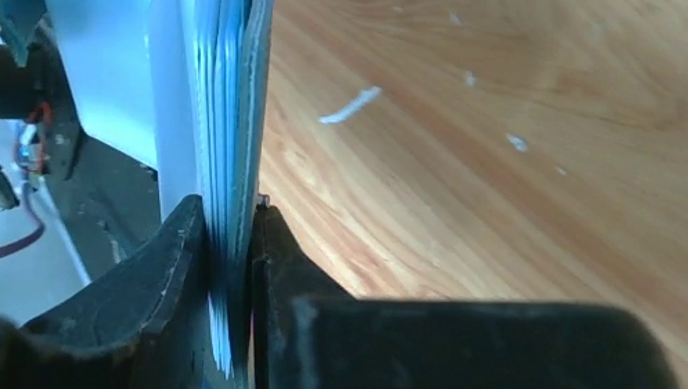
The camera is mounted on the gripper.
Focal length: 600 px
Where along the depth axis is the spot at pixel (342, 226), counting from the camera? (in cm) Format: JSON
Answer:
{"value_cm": 24.6}
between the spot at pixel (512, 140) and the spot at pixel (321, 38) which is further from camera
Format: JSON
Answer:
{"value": "spot at pixel (321, 38)"}
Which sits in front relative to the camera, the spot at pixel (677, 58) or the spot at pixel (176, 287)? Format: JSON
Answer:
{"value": "spot at pixel (176, 287)"}
